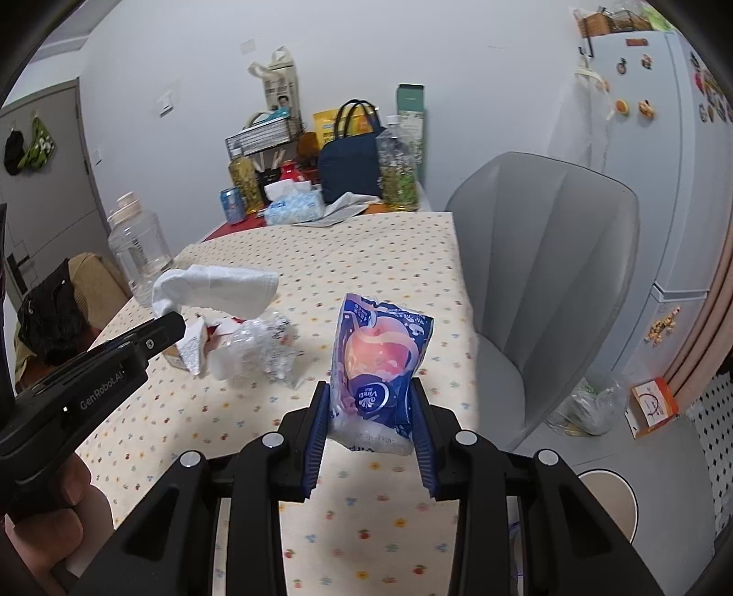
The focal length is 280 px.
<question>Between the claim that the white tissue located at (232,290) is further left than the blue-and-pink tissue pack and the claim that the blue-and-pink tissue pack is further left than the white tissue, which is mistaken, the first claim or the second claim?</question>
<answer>the second claim</answer>
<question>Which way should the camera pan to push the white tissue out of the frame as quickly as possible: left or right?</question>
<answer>right</answer>
